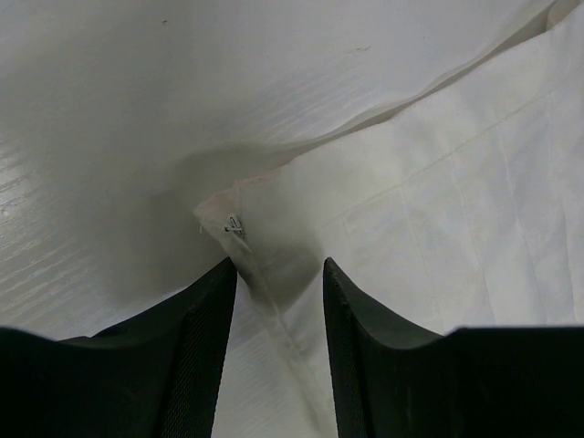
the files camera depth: Not in view
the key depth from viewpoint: Key not visible
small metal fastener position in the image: column 234, row 224
